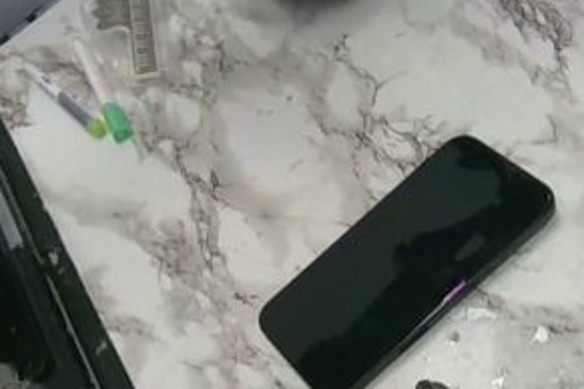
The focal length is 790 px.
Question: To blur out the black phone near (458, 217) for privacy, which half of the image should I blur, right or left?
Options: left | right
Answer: right

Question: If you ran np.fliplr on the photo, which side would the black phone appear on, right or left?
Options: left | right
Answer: left

